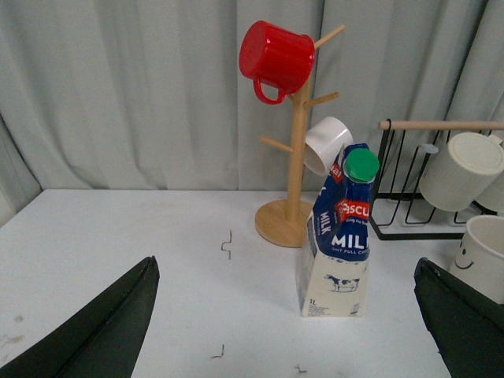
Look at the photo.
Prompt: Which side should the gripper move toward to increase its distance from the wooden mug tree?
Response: left

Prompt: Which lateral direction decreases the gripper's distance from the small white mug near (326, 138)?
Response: right

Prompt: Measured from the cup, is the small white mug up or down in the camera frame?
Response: down

